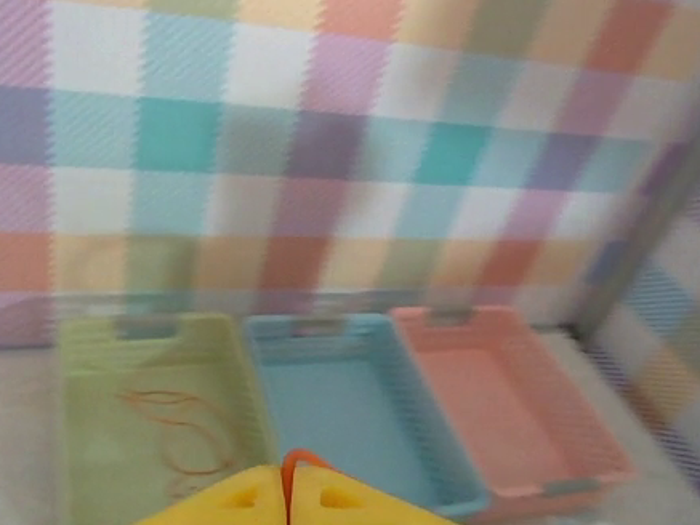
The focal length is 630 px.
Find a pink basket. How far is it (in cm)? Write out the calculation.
Location: (537, 439)
Opposite edges: (479, 308), (561, 513)
Size in the image = √((561 − 479)² + (513 − 308)²) = 221 px
Real size ≈ 29.4 cm
Distance = focal length × real size / size in the image = 630 × 29.4 / 221 = 83.8 cm
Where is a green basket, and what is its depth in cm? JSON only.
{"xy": [117, 479], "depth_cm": 67.0}
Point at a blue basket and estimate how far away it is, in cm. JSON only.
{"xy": [348, 397], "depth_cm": 83.4}
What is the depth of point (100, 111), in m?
0.646
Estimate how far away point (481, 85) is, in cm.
74.9
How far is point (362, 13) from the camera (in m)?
0.655
